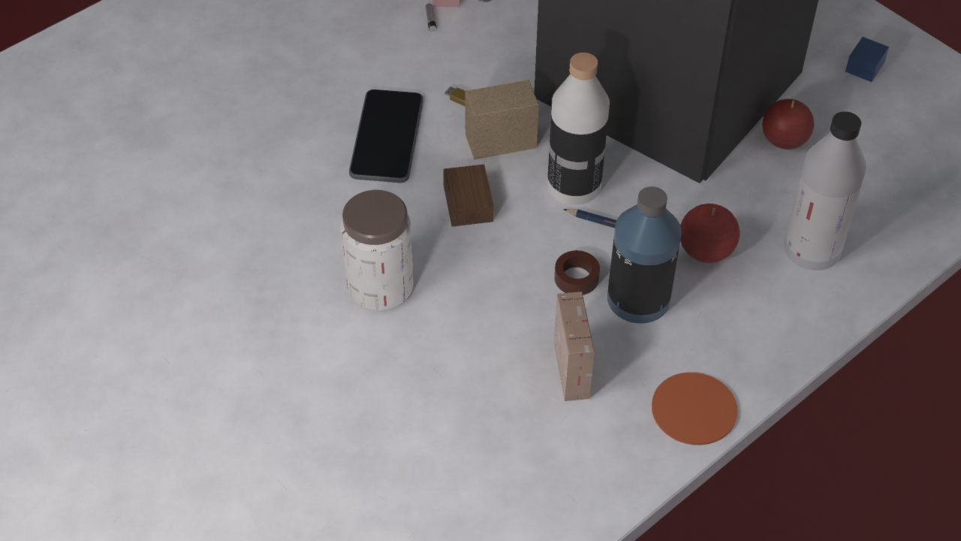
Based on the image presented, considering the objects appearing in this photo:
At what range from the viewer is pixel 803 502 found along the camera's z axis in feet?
8.175

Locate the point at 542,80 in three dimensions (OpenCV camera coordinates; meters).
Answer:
(0.076, -0.233, 1.849)

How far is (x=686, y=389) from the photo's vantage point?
1597mm

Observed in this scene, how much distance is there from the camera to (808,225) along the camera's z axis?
165.7 cm

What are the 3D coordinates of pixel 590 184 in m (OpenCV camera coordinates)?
(0.127, -0.099, 1.748)

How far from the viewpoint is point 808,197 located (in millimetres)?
1633

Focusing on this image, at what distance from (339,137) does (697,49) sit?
455 millimetres

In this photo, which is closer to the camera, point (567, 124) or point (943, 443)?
point (567, 124)

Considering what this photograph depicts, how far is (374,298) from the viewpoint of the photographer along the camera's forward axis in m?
1.644

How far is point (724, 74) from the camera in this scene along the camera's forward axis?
1661mm

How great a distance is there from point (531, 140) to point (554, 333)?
0.292 m

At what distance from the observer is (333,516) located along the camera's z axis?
4.928 ft

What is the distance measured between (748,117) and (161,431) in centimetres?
78.2

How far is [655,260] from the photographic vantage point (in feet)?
5.168

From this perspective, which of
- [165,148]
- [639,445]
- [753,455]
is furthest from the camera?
[753,455]

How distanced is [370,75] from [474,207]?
0.282 m

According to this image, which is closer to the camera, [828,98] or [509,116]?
[509,116]
